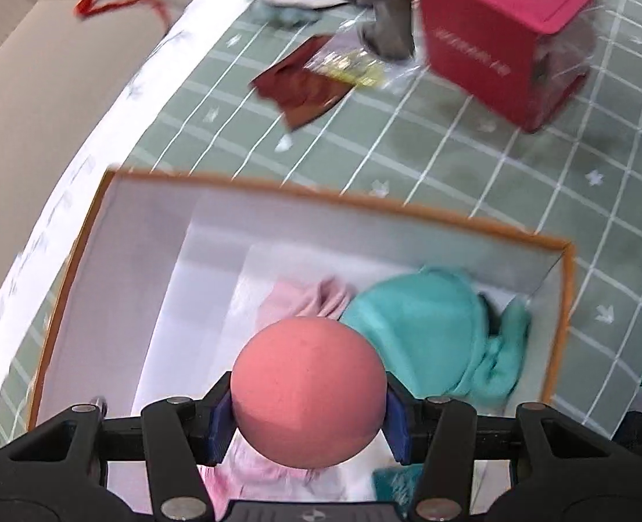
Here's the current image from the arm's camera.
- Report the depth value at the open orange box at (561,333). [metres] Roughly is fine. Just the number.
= 0.17
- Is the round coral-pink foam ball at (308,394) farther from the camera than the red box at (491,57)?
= nope
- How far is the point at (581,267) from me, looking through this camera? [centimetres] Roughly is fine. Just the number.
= 28
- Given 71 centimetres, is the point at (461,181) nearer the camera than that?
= yep
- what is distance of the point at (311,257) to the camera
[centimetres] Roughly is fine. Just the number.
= 34
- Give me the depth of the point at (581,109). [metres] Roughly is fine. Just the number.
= 0.31
